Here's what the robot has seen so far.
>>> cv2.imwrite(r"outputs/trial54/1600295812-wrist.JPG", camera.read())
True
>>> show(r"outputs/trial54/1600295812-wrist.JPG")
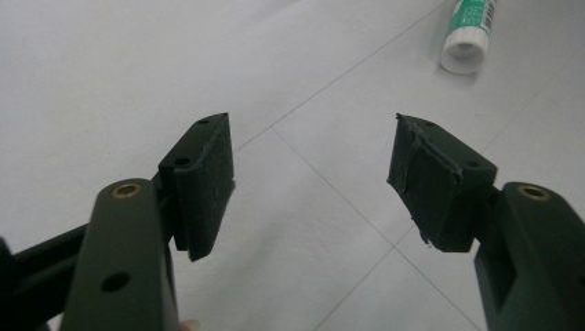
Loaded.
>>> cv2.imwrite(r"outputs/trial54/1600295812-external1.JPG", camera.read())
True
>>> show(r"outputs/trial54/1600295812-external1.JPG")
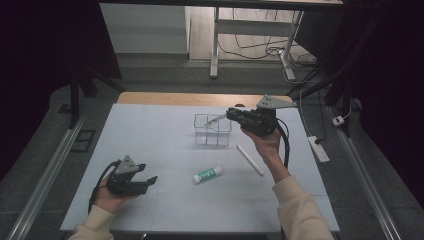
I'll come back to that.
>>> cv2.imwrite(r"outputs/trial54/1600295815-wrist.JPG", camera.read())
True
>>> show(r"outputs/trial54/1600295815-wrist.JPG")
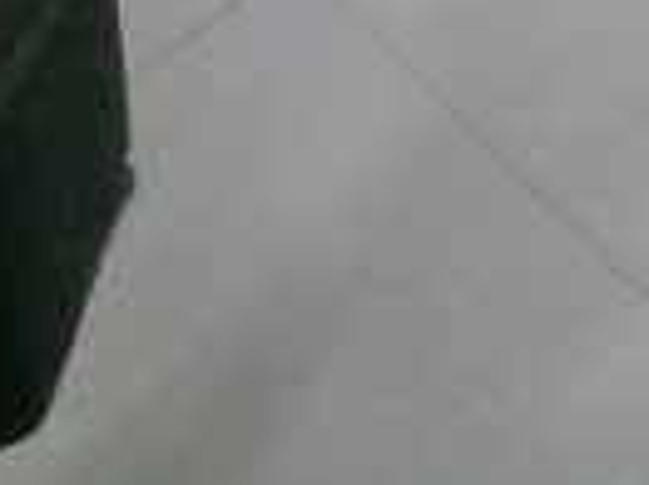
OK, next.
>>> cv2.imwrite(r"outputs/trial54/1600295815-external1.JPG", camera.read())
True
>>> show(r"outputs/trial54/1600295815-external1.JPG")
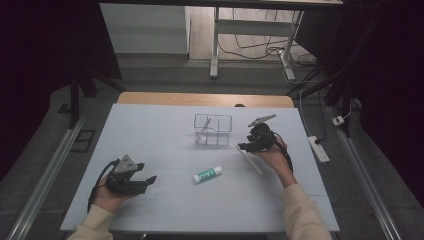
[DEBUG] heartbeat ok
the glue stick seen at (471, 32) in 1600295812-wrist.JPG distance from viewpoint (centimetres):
17.8
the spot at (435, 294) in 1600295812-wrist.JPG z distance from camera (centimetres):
13.4
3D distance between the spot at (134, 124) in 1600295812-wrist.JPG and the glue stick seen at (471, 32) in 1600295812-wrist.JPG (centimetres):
20.7
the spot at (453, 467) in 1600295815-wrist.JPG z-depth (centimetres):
14.3
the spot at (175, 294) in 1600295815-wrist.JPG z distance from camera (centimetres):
15.1
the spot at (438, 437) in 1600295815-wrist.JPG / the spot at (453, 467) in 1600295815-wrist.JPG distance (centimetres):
0.4
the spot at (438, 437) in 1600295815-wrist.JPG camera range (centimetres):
14.4
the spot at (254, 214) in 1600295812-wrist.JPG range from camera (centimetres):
15.1
